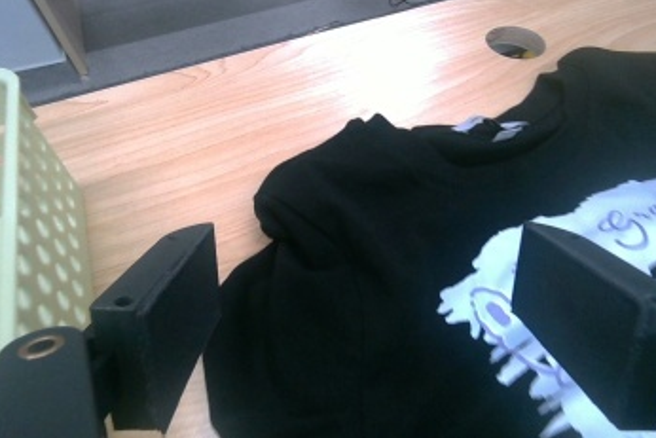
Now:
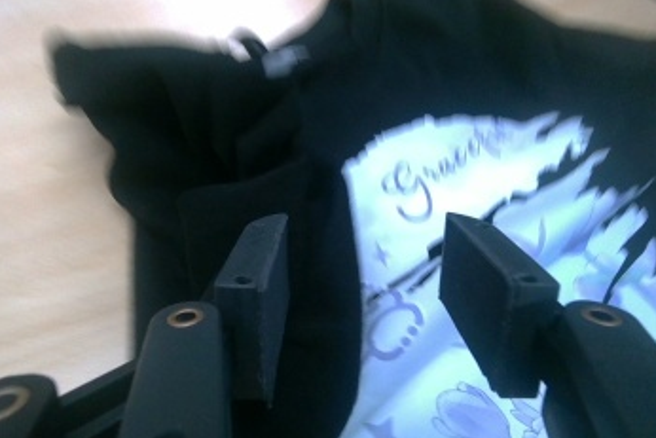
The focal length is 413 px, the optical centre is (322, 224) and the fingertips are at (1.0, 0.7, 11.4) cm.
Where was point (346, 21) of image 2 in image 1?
[559, 101]
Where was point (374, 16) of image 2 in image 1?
[583, 95]
